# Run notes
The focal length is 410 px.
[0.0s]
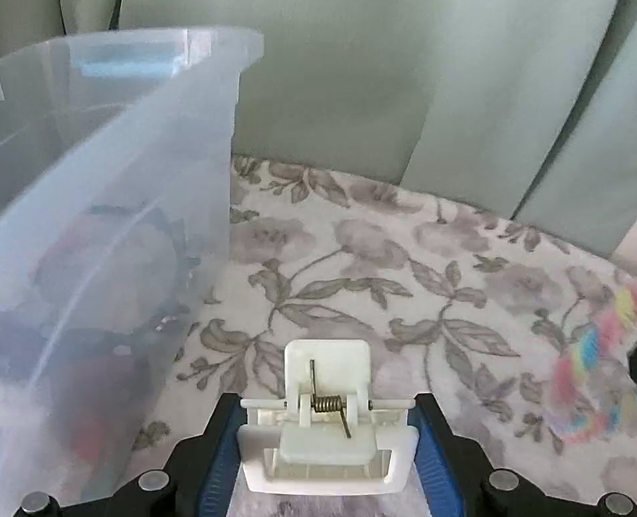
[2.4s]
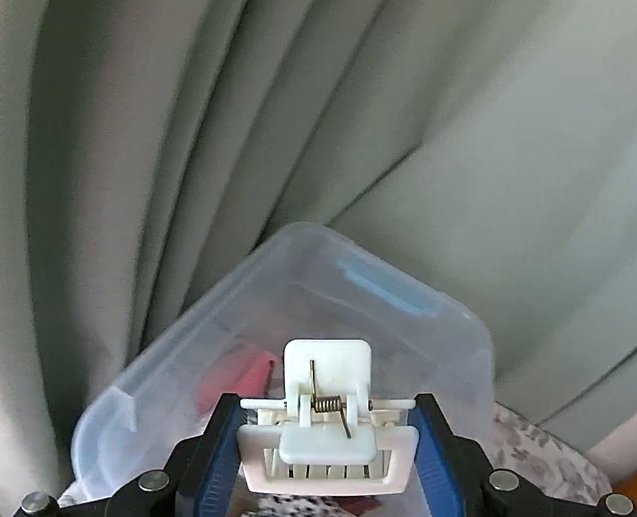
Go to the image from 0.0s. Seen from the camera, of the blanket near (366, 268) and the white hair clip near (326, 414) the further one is the blanket.
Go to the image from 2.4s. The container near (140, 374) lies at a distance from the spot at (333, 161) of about 26.8cm.
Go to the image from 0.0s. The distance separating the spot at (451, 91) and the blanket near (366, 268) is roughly 15.9cm.
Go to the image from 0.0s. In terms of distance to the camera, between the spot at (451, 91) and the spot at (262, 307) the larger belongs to the spot at (262, 307).
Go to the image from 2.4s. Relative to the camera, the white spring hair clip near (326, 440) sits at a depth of 10.2cm.
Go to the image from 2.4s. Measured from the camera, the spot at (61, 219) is 19.1cm away.
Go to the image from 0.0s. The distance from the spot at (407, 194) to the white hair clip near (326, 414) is 24.1cm.
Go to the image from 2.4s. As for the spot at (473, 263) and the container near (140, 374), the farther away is the spot at (473, 263).
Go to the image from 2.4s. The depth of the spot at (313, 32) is 30.8cm.
